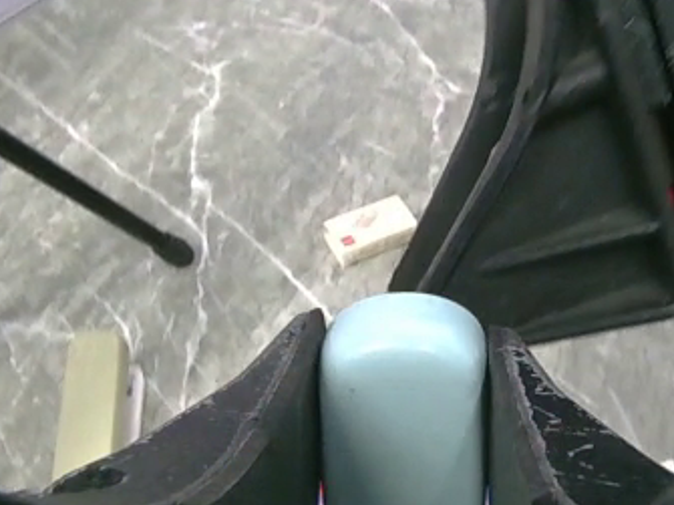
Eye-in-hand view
i need the depth for the pale blue stapler located at (403, 455)
a: 12.2 centimetres
b: 6.1 centimetres
-> a
Could you figure out which of the spot at pixel (268, 167) and the spot at pixel (604, 210) is farther away?
a: the spot at pixel (604, 210)
b: the spot at pixel (268, 167)
-> b
distance from camera to the spot at pixel (548, 133)?
a: 10.2 centimetres
b: 19.0 centimetres
-> b
what depth is the spot at pixel (105, 240) at
a: 97.3 centimetres
b: 54.6 centimetres
-> b
Work out how far the spot at pixel (151, 256) is from the camera's viewpoint.
a: 53.2 centimetres
b: 75.7 centimetres
-> a
Which is the more distant of the spot at pixel (578, 485) and the spot at pixel (83, 202)?
a: the spot at pixel (578, 485)
b: the spot at pixel (83, 202)
-> b
What's the straight distance from the spot at pixel (548, 133) over to the pale blue stapler located at (403, 455)?
a: 6.1 centimetres
b: 10.0 centimetres
-> b
